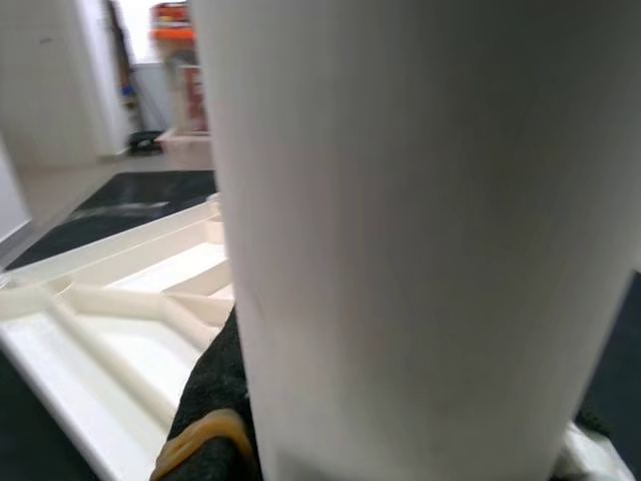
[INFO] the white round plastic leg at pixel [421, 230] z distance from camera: 1.9 inches.
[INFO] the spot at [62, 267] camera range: 13.6 inches.
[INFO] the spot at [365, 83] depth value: 1.7 inches.
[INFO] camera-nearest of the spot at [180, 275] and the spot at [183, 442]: The spot at [183, 442].
